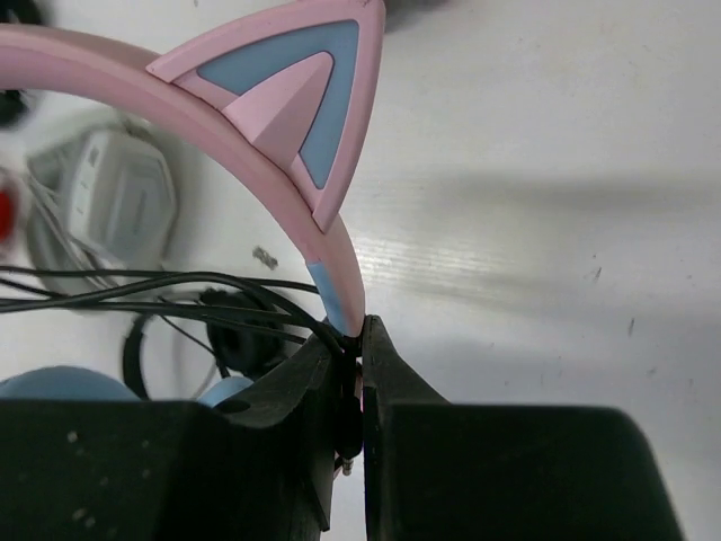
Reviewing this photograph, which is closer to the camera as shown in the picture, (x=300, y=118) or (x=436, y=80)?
(x=300, y=118)

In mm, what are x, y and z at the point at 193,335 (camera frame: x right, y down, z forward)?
(-171, 66, 426)

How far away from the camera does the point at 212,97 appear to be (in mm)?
92

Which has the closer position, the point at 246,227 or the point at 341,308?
the point at 341,308

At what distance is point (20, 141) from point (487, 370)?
2.062ft

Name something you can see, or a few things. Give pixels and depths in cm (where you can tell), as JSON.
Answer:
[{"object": "cat ear", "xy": [287, 102], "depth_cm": 9.4}, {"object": "dark cable", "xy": [147, 287]}]

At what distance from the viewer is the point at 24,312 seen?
549mm

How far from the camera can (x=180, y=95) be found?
91mm

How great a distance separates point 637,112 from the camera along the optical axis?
27.2 centimetres

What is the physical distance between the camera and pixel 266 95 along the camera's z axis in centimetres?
9.3

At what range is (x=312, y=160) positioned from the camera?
0.100 m

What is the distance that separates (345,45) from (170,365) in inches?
16.71

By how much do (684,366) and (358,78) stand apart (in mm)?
269

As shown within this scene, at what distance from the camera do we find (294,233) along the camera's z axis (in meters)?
0.105

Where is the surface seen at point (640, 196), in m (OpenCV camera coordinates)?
(0.166, -0.043, 0.270)

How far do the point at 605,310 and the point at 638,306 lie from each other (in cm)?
1.8

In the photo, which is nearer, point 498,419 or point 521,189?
point 498,419

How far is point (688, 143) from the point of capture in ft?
0.853
